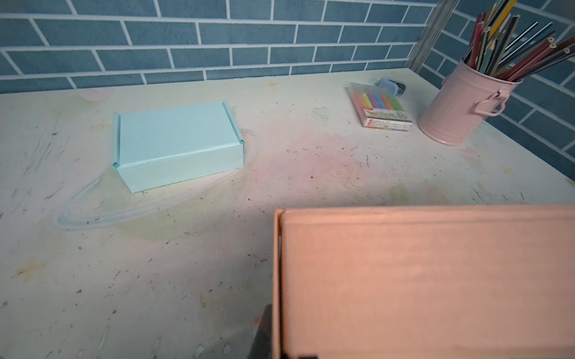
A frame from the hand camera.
**How wide do my fingers need to spread to hold the box seen at column 174, row 145?**
Roughly 10.9 centimeters

